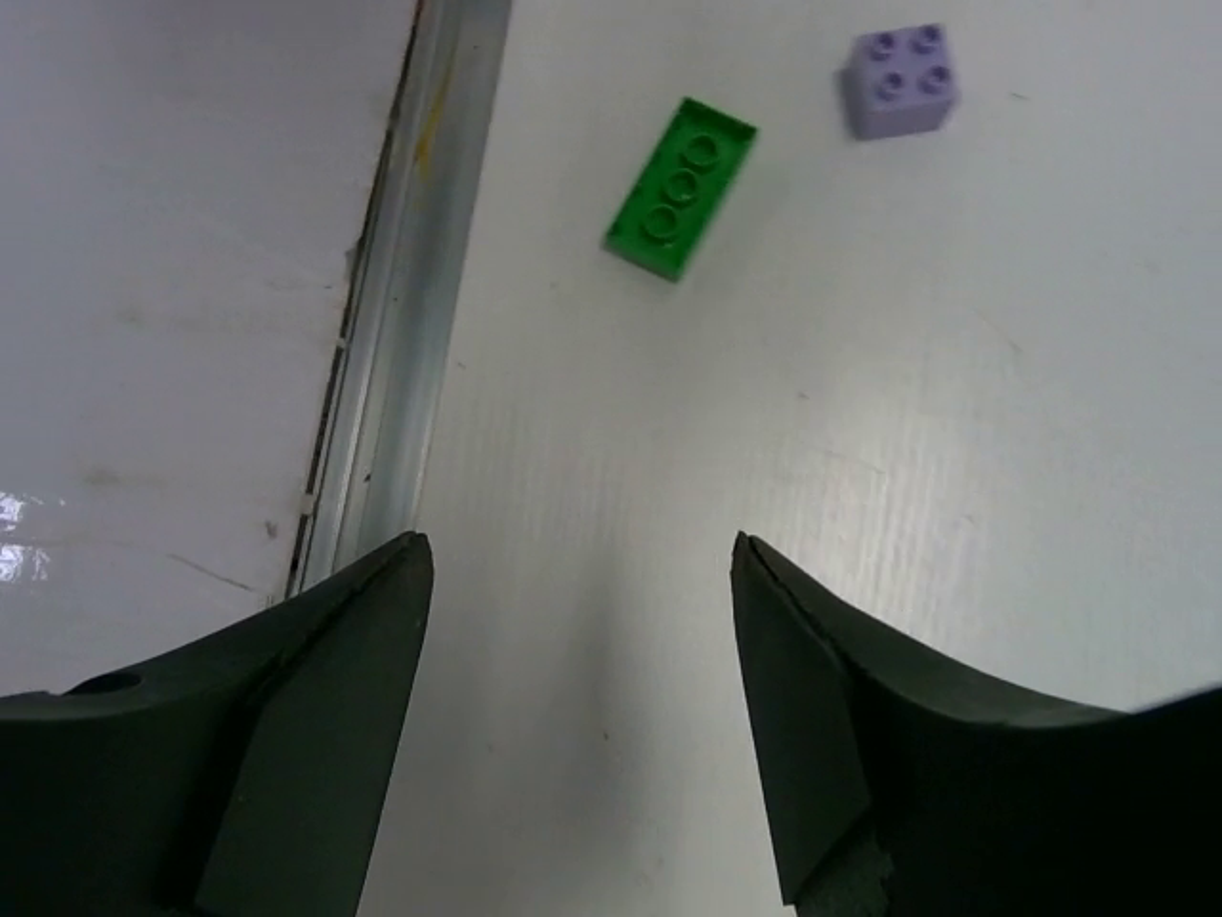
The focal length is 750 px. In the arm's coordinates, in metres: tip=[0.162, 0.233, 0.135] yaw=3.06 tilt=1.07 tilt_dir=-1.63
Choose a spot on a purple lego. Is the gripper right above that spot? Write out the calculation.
Purple lego: pixel (898, 81)
Where the gripper would land: (607, 577)
Gap right in the image ≈ 0.104 m
Gap up in the image ≈ 0.175 m
Image right, in the arm's axes = (cos(yaw), sin(yaw)) = (cos(3.06), sin(3.06)) = (-0.997, 0.082)
Image up, in the arm's axes = (-sin(yaw), cos(yaw)) = (-0.082, -0.997)
Move = gap right × image right + gap up × image up = 0.104 × (-0.997, 0.082) + 0.175 × (-0.082, -0.997) = (-0.118, -0.166) m
New position = tip + move = (0.162, 0.233) + (-0.118, -0.166) = (0.044, 0.067) m
Distance to move = √((-0.118)² + (-0.166)²) = 0.204 m
Lined up (within 0.02 m)? 0.204 ≥ 0.02, so no
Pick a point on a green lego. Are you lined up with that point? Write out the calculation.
Green lego: pixel (701, 151)
Where the gripper would land: (607, 577)
Gap right in the image ≈ 0.035 m
Gap up in the image ≈ 0.158 m
Image right, in the arm's axes = (cos(yaw), sin(yaw)) = (cos(3.06), sin(3.06)) = (-0.997, 0.082)
Image up, in the arm's axes = (-sin(yaw), cos(yaw)) = (-0.082, -0.997)
Move = gap right × image right + gap up × image up = 0.035 × (-0.997, 0.082) + 0.158 × (-0.082, -0.997) = (-0.048, -0.155) m
New position = tip + move = (0.162, 0.233) + (-0.048, -0.155) = (0.114, 0.078) m
Distance to move = √((-0.048)² + (-0.155)²) = 0.162 m
Lined up (within 0.02 m)? 0.162 ≥ 0.02, so no
